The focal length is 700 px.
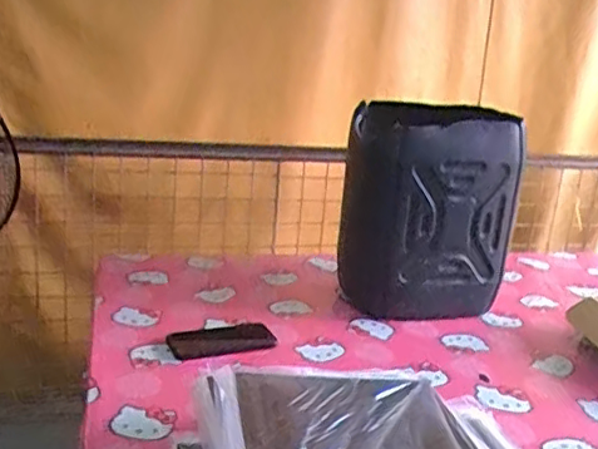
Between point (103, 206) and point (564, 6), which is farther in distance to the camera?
point (564, 6)

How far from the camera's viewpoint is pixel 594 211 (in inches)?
74.35

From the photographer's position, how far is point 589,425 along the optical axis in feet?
3.24

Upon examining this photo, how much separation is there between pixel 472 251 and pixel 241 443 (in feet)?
2.20

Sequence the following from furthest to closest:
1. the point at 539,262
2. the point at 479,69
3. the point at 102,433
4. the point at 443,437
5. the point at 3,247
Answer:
1. the point at 479,69
2. the point at 539,262
3. the point at 3,247
4. the point at 102,433
5. the point at 443,437

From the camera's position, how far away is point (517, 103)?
6.528ft

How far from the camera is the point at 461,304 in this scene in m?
1.28

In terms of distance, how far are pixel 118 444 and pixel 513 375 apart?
0.61 m

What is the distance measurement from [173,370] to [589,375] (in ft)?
2.21

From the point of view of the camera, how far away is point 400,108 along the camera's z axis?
1.30m

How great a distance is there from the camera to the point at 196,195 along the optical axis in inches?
60.26

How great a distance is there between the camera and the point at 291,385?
85.4cm

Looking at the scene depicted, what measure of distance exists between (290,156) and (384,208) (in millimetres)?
369

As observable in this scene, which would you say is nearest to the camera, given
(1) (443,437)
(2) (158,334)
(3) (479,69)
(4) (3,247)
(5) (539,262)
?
(1) (443,437)

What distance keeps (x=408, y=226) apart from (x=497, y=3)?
938 mm

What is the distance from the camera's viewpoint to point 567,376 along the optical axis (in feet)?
3.70

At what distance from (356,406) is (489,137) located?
22.12 inches

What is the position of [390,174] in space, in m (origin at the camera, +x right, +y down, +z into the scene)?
(0.158, -0.086, 1.209)

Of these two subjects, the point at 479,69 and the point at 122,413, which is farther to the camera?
the point at 479,69

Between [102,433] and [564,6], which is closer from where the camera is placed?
[102,433]

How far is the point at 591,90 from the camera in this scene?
204.8 centimetres

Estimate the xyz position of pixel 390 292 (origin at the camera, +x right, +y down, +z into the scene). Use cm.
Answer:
(16.3, 12.2, 124.4)

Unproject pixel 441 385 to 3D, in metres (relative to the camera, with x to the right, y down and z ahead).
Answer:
(0.216, 0.244, 1.055)
